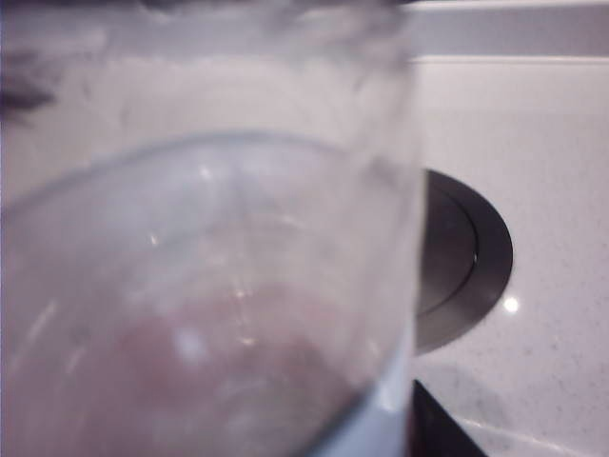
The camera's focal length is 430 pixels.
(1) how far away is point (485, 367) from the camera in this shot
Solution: 7 in from the camera.
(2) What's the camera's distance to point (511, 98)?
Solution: Estimated at 14 in.
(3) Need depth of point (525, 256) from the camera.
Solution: It's 9 in away.
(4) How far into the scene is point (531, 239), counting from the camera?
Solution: That's 9 in.
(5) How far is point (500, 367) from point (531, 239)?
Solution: About 3 in, straight-line.
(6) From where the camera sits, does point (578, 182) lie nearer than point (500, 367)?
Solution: No
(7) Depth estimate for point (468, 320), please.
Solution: Maybe 7 in.
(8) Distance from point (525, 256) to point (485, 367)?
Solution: roughly 3 in
